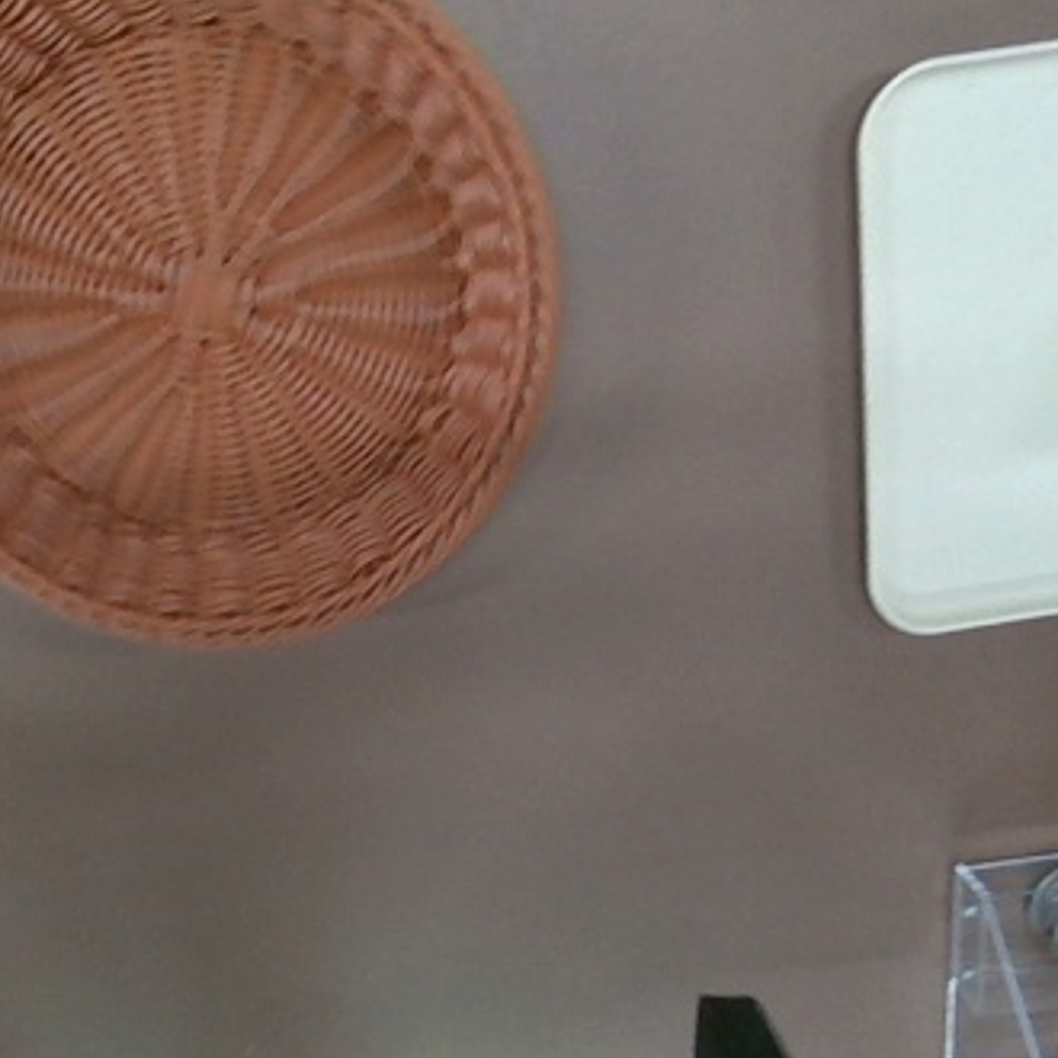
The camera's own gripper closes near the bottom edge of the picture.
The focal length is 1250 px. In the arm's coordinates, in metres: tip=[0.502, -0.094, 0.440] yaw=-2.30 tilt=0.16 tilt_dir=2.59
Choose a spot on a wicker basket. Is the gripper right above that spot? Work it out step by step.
Wicker basket: at (200, 264)
Where the gripper would land: (371, 432)
Error right in the image: about -0.072 m
Error up in the image: about 0.075 m
Image right, in the arm's axes = (cos(yaw), sin(yaw)) = (cos(-2.30), sin(-2.30)) = (-0.666, -0.746)
Image up, in the arm's axes = (-sin(yaw), cos(yaw)) = (0.746, -0.666)
Move = error right * image right + error up * image up = -0.072 * (-0.666, -0.746) + 0.075 * (0.746, -0.666) = (0.104, 0.004) m
Goal = tip + move = (0.502, -0.094) + (0.104, 0.004) = (0.606, -0.090) m
Length of the move = sqrt(0.104^2 + 0.004^2) = 0.104 m
Lined up (within 0.02 m)? 0.104 >= 0.02, so no
